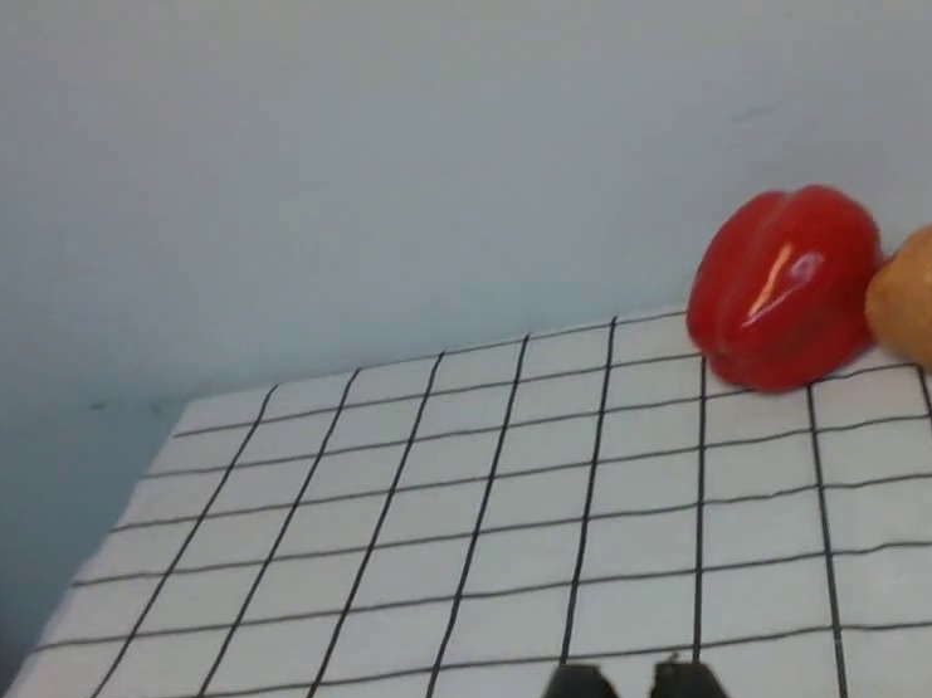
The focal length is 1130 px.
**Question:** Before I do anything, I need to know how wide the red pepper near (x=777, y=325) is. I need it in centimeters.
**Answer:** 7.2 cm wide.

